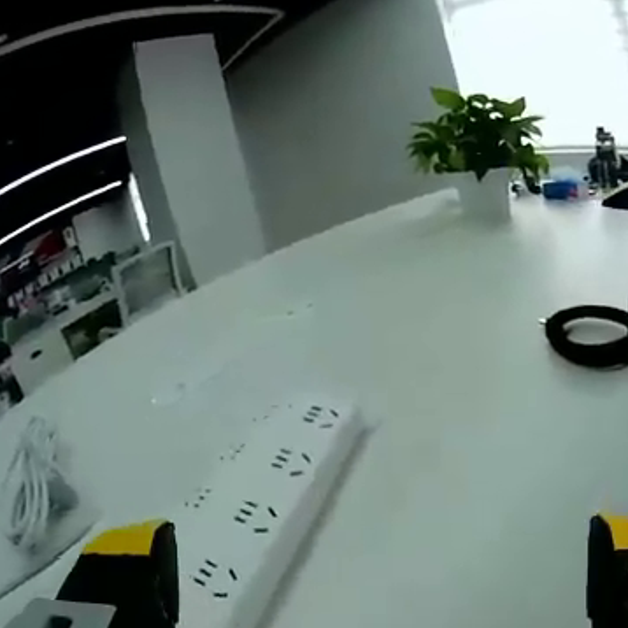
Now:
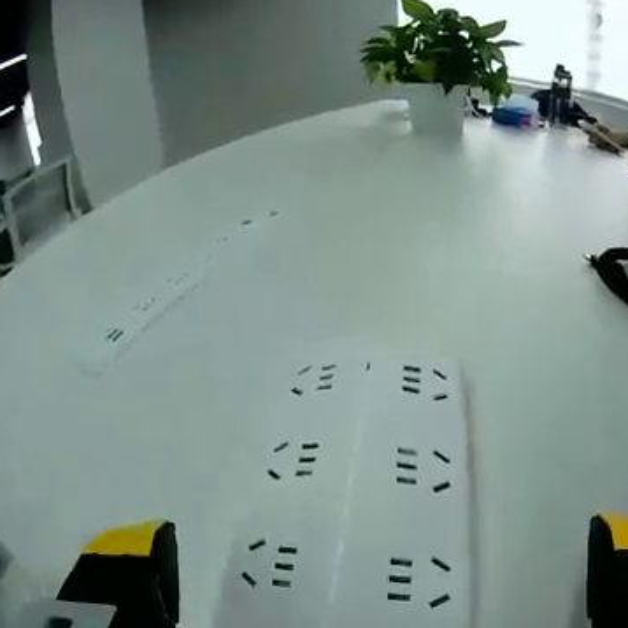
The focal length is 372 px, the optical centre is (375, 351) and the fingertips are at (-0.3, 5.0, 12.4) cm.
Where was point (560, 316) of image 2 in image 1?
[511, 379]
